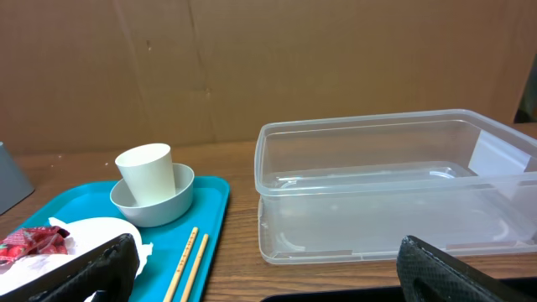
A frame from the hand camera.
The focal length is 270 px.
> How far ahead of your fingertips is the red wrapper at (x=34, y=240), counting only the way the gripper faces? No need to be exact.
about 18 cm
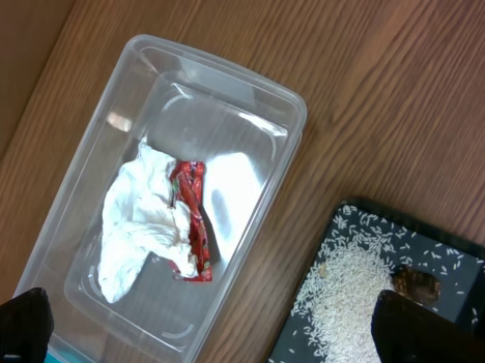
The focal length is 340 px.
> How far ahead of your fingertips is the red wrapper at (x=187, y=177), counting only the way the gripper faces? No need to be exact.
about 29 cm
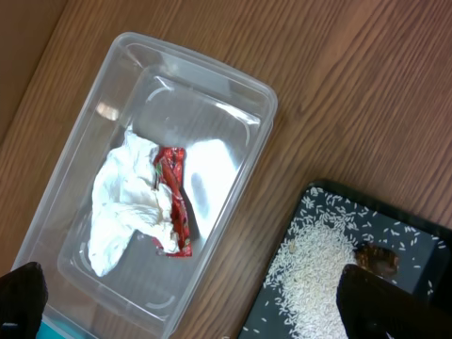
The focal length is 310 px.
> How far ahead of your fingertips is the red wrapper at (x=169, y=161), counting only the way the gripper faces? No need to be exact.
about 29 cm
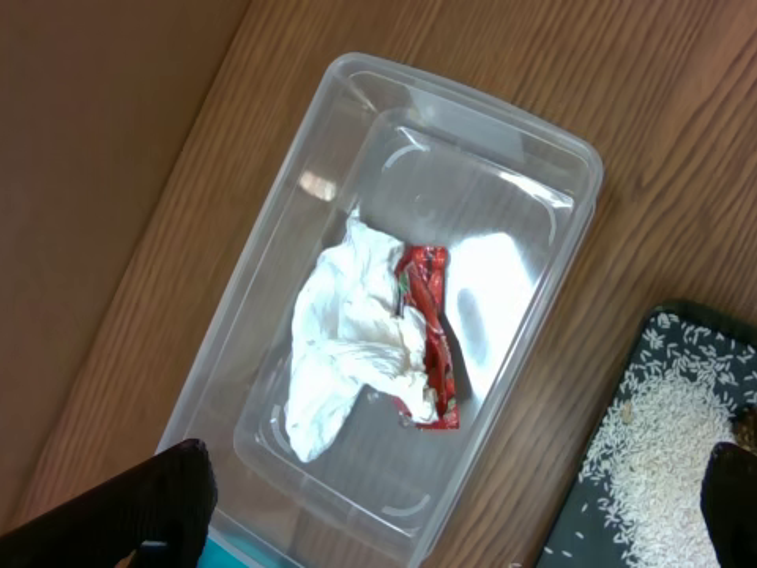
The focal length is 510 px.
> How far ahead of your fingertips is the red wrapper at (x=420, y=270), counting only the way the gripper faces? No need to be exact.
about 29 cm
